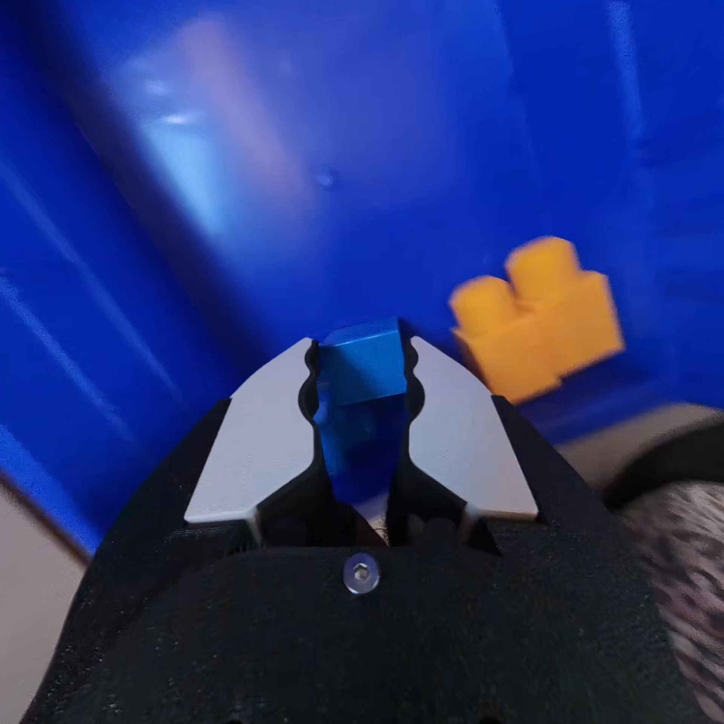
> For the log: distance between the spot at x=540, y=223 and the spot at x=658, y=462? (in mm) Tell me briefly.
About 171 mm.
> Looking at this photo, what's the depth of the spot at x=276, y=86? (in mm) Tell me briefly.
Around 132 mm.
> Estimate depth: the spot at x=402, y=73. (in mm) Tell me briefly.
132 mm, roughly.
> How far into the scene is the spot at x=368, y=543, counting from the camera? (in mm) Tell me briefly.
About 126 mm from the camera.
